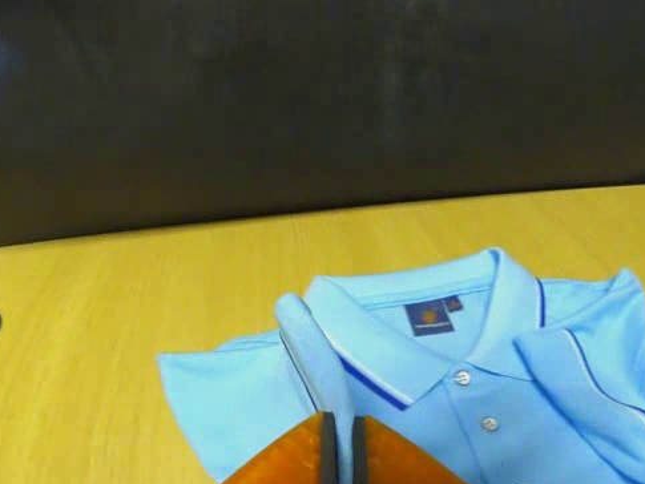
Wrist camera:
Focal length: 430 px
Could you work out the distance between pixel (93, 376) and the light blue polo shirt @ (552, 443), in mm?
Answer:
about 258 millimeters
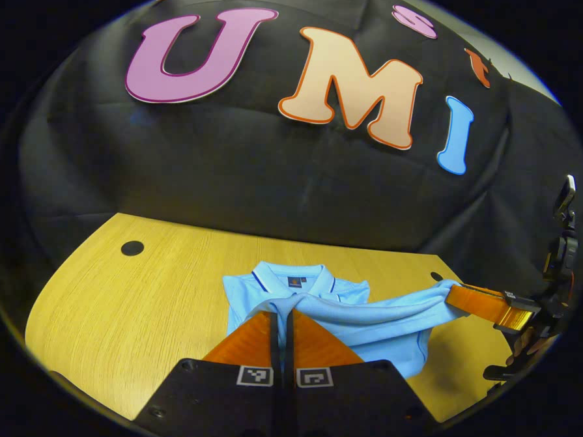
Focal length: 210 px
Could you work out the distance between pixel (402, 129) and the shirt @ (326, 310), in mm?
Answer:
about 451 millimeters
